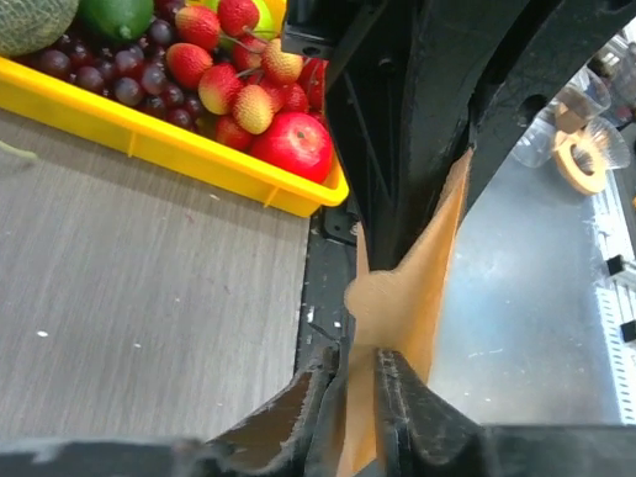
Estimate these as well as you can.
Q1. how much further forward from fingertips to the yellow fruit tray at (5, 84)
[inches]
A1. 10.4

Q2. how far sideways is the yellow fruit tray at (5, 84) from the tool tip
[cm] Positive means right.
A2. -26.1

